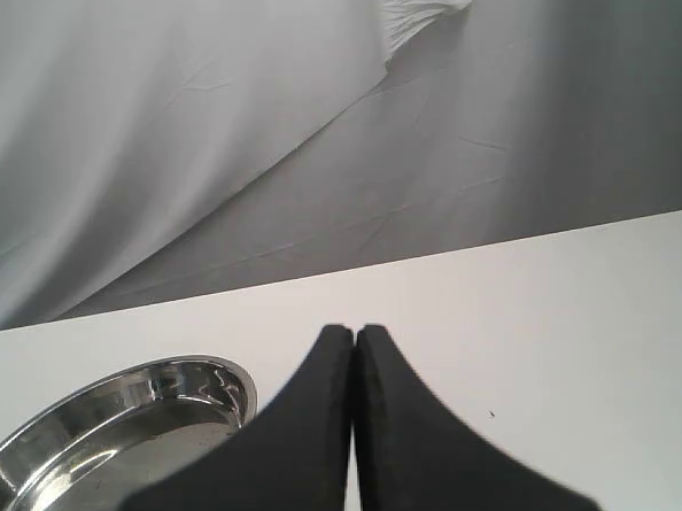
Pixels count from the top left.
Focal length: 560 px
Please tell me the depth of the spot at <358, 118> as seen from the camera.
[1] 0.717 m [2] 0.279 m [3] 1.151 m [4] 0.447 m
3
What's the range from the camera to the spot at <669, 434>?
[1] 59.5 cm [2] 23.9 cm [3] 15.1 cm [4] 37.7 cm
4
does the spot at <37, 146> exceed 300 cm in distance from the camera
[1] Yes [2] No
2
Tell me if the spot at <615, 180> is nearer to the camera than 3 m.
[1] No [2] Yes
2
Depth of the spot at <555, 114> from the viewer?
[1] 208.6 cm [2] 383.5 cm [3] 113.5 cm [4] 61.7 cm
3
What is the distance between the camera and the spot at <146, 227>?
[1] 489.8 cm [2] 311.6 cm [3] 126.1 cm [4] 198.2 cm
3
